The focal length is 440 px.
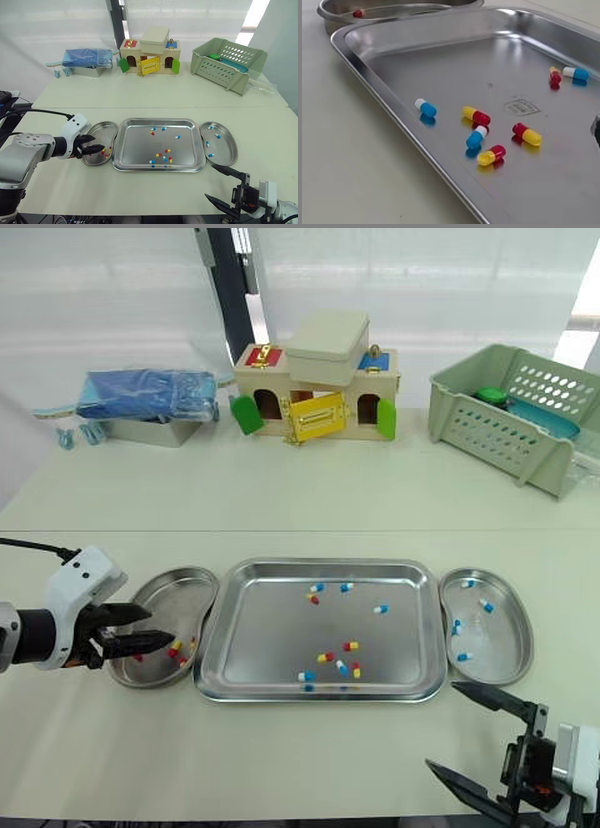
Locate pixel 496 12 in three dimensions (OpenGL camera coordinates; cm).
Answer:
(4.3, 9.7, -42.3)

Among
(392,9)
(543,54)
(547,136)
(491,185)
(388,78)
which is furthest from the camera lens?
(392,9)

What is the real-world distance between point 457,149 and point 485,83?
3.65 inches

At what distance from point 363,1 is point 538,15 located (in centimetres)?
19.2

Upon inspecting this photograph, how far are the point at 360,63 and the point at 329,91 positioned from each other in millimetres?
33

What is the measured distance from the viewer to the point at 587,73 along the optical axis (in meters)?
0.340

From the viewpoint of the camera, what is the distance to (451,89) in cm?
32.1

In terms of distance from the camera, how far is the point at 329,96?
1.004ft

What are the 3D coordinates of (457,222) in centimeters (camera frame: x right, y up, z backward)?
(0.2, -5.1, -20.1)

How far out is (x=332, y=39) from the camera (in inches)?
13.43

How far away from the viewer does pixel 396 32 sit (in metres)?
0.380

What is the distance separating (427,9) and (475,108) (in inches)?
9.06

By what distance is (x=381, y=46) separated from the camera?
0.373 metres

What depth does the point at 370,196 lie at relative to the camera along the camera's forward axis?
213 millimetres

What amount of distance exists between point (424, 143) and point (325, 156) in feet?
0.207

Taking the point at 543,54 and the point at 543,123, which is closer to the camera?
the point at 543,123

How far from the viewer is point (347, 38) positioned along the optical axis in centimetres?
35.4

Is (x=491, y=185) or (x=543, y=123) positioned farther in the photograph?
(x=543, y=123)

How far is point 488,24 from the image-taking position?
42.0cm

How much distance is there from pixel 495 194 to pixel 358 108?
120mm

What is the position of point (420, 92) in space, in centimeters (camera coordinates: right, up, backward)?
(-2.3, 1.4, -31.5)

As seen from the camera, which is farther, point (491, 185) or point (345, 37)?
point (345, 37)

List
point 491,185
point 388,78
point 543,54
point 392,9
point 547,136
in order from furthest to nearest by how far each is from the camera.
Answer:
point 392,9
point 543,54
point 388,78
point 547,136
point 491,185
